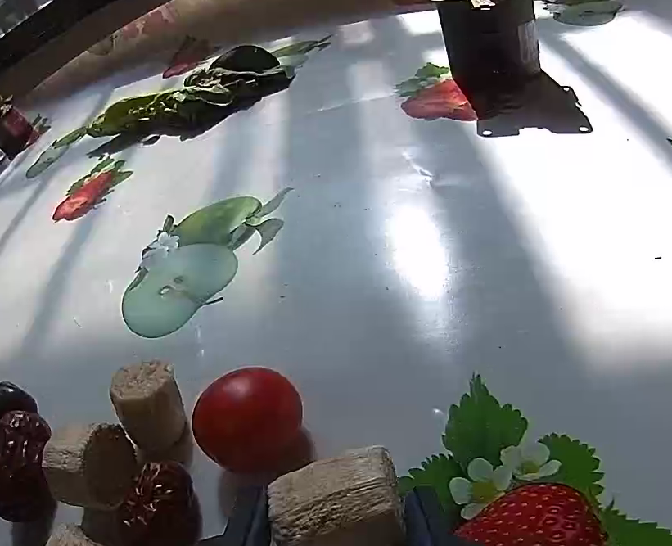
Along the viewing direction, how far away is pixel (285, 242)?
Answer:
Around 0.218 meters.
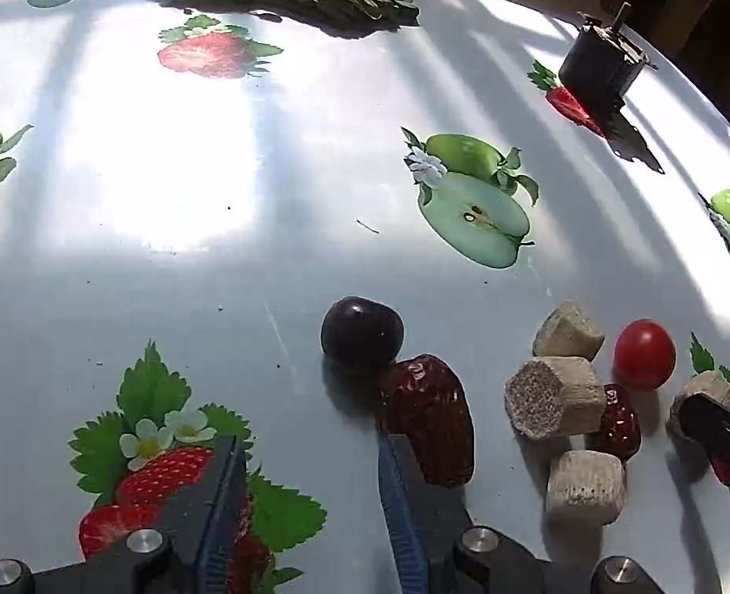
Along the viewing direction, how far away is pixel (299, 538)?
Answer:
Around 0.129 meters.
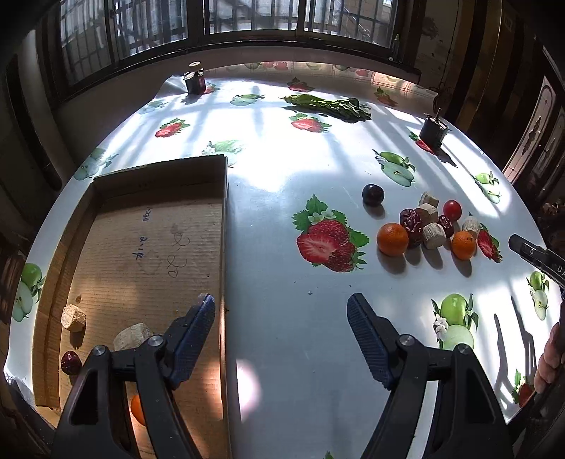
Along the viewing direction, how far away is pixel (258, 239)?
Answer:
Around 0.205 meters.
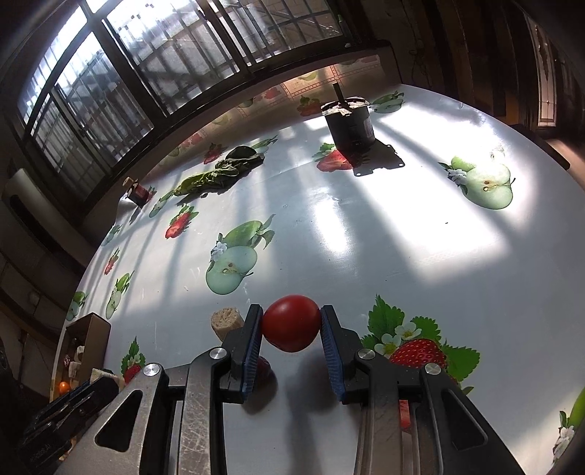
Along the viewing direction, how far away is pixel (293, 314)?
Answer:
Around 0.107 meters.
